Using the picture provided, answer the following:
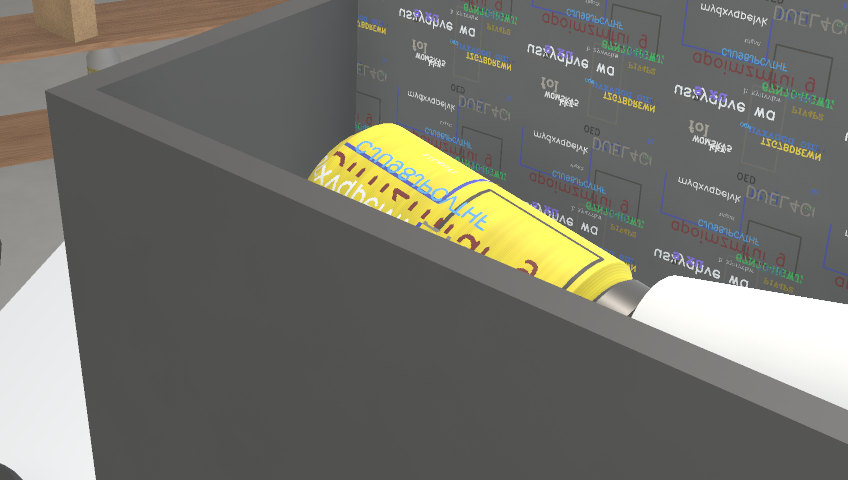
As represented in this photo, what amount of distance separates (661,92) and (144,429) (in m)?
0.238

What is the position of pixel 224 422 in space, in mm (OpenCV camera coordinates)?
(-73, 67, 507)

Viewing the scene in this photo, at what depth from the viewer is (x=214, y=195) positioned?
458 millimetres

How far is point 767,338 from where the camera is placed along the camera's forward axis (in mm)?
416

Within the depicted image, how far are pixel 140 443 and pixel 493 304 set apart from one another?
0.717 feet

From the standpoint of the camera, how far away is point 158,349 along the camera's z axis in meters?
0.518

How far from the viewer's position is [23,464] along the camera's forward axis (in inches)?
26.04

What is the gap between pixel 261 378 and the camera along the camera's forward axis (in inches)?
18.94

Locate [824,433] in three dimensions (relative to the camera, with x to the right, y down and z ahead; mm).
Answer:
(96, 47, 334)

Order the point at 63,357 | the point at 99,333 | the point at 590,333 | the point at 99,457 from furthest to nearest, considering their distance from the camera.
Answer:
the point at 63,357 > the point at 99,457 > the point at 99,333 > the point at 590,333

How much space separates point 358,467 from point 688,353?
14.4 centimetres

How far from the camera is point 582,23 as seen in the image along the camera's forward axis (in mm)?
514

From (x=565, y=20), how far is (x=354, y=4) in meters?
0.117

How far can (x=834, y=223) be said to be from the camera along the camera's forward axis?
473 mm

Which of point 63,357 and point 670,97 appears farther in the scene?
point 63,357

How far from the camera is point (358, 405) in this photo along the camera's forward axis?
0.451 metres

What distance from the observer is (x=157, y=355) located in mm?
520

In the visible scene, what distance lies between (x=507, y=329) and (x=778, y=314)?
89 mm

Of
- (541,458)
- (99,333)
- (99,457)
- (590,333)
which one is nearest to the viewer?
(590,333)

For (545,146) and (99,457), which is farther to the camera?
(99,457)

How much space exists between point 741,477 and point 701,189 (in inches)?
6.58

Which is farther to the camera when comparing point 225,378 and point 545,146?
point 545,146

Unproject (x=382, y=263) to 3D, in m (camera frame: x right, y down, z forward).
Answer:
(-0.012, 0.007, 0.416)
